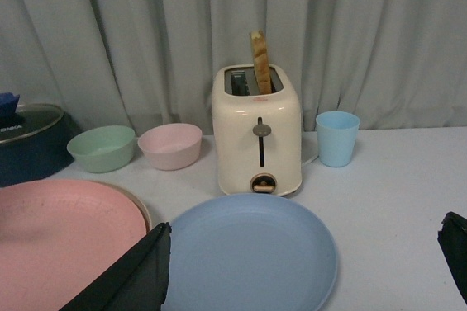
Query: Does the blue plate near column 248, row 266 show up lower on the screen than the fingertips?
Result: Yes.
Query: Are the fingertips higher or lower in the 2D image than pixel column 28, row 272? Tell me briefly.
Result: In the 2D image, the fingertips appear higher than pixel column 28, row 272.
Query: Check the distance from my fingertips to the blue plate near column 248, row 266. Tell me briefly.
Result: The distance from the fingertips to the blue plate near column 248, row 266 is 33.1cm.
